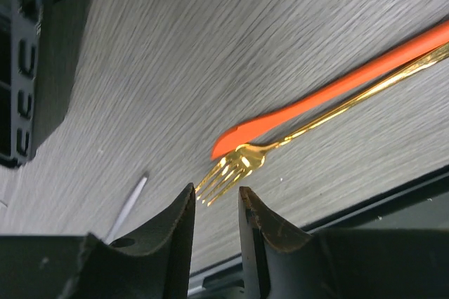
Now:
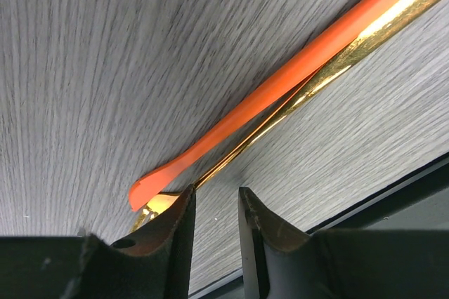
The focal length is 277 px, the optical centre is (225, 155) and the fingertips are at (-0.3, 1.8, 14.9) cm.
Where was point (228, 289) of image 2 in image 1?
[238, 269]
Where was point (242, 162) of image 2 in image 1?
[335, 122]
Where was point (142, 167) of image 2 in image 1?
[246, 114]
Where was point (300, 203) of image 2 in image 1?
[364, 172]
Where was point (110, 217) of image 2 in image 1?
[182, 164]
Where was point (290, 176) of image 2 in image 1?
[368, 143]
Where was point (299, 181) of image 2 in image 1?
[374, 149]
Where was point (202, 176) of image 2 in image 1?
[294, 132]
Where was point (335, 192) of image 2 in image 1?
[397, 166]
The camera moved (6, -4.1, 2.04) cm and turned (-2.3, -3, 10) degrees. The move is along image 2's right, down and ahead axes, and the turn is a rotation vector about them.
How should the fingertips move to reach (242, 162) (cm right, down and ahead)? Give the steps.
Match in image 1: (335, 122)
Lens distortion: small
Corrected for the turn = (335, 122) rotated by (2.3, 3, -10) degrees = (344, 89)
Disparity in x = 344 - 242 = 102 px
Pixels from centre = 344 - 225 = 119 px
Depth = (focal length × move right - pixels from centre × move ahead) / disparity = (277 × 6 - 119 × 2.04) / 102 = (1662 - 242.76) / 102 = 1419.24 / 102 = 13.9 cm
Right of the camera = (x - centre x) × depth / focal length = (242 - 225) × 13.9 / 277 = 0.9 cm
Down from the camera = (y - centre y) × depth / focal length = (162 - 155) × 13.9 / 277 = 0.4 cm
From the fingertips = (right, down, depth) - fingertips = (0.9, 0.4, 13.9) - (-0.3, 1.8, 14.9) = (1.2, -1.4, -1.0) cm
Between the fingers? maybe
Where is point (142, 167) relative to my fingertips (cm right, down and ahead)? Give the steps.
Match in image 1: (246, 114)
Lens distortion: small
Corrected for the turn = (246, 114) rotated by (2.3, 3, -10) degrees = (252, 98)
Disparity in x = 252 - 142 = 110 px
Pixels from centre = 252 - 225 = 27 px
Depth = (focal length × move right - pixels from centre × move ahead) / disparity = (277 × 6 - 27 × 2.04) / 110 = (1662 - 55.08) / 110 = 1606.92 / 110 = 14.6 cm
Right of the camera = (x - centre x) × depth / focal length = (142 - 225) × 14.6 / 277 = -4.4 cm
Down from the camera = (y - centre y) × depth / focal length = (167 - 155) × 14.6 / 277 = 0.6 cm
From the fingertips = (right, down, depth) - fingertips = (-4.4, 0.6, 14.6) - (-0.3, 1.8, 14.9) = (-4.1, -1.2, -0.3) cm
Between the fingers? maybe
